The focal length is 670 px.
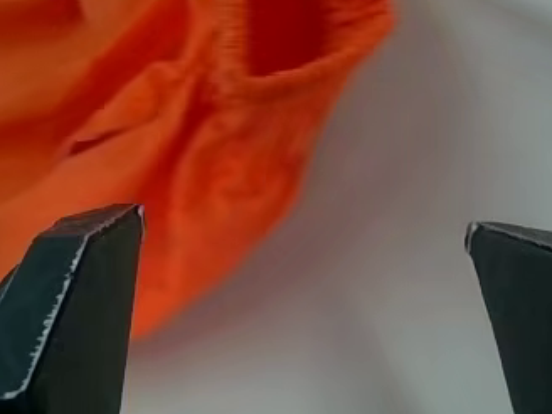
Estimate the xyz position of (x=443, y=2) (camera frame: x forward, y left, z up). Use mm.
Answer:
(208, -52, 64)

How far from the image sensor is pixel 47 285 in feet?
0.219

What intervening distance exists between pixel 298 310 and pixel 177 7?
0.136m

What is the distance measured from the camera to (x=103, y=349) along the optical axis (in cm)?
7.6

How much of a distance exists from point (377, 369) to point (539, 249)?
73 mm

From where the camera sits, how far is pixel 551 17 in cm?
18.9

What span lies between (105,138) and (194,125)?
3.9 centimetres

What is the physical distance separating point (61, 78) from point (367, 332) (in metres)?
0.164

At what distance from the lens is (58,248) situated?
0.237ft

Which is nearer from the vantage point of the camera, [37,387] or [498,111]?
[37,387]

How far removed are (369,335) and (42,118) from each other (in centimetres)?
15.9

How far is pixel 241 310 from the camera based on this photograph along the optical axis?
0.168 meters

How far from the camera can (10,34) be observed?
11.43 inches

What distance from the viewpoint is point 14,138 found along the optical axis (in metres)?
0.252

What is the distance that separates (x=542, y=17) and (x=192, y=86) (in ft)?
0.337

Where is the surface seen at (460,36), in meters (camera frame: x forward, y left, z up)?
(0.195, -0.054, 0.050)

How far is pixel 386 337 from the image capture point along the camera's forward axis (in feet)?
0.498

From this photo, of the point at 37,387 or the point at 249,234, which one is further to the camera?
the point at 249,234

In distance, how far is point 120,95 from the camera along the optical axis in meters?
0.228

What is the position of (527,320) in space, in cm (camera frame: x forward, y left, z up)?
(8.5, -3.2, -1.4)
